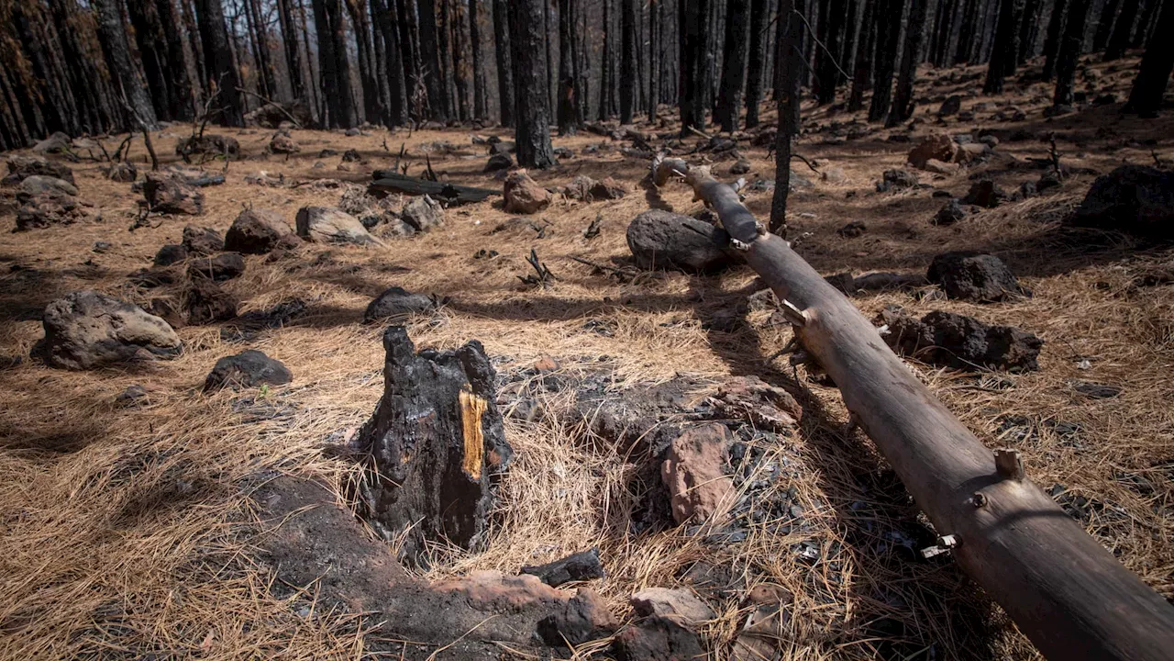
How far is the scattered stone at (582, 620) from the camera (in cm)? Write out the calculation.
Edges: (547, 644), (602, 598)
Real span ~ 23.8 cm
Apparent span = sqrt((602 - 547)**2 + (644 - 598)**2) = 72 px
Focal length ~ 550 px
Depth = focal length * real span / apparent span = 550 * 23.8 / 72 = 181.8 cm
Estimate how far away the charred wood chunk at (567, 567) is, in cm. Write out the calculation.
Edges: (520, 573), (599, 551)
Real span ~ 31.3 cm
Apparent span = sqrt((599 - 520)**2 + (573 - 551)**2) = 82 px
Depth = focal length * real span / apparent span = 550 * 31.3 / 82 = 209.9 cm
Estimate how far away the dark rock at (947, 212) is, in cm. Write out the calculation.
Edges: (933, 224), (959, 202)
Real span ~ 33.3 cm
Apparent span = sqrt((959 - 933)**2 + (224 - 202)**2) = 34 px
Depth = focal length * real span / apparent span = 550 * 33.3 / 34 = 538.7 cm
